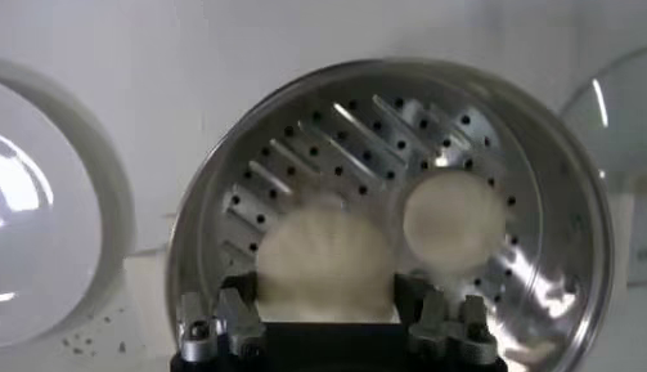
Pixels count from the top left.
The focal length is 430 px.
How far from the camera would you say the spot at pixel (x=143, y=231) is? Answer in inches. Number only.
18.9
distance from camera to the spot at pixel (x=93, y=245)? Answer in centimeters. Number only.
45.9
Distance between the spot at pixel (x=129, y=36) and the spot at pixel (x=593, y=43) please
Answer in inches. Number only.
19.7
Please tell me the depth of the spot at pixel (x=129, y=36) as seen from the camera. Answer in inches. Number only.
17.0
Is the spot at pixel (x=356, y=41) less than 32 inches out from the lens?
yes
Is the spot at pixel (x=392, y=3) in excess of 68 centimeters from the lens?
no
